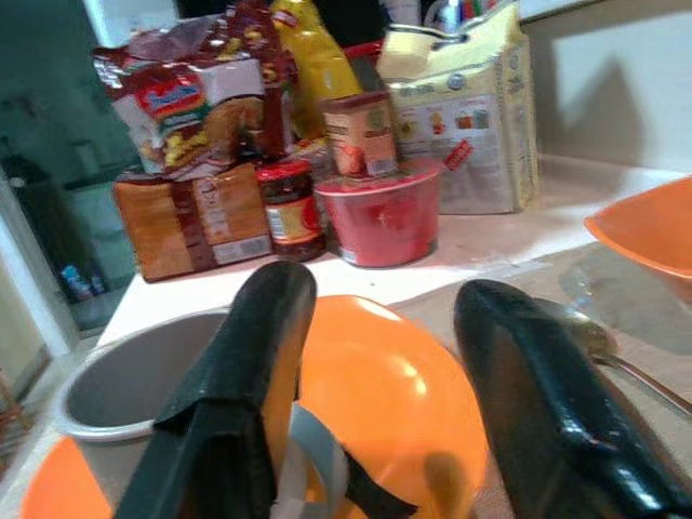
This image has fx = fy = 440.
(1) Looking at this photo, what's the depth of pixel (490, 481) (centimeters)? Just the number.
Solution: 19.7
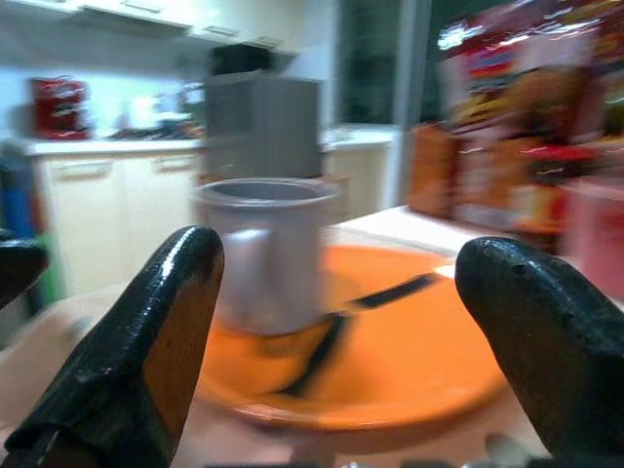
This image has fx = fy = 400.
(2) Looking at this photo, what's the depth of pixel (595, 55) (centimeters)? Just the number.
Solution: 39.0
